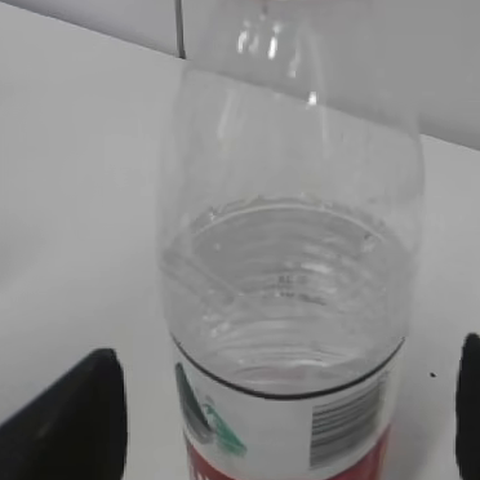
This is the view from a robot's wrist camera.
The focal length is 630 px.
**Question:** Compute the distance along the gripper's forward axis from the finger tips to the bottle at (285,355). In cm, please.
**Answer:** About 1.4 cm.

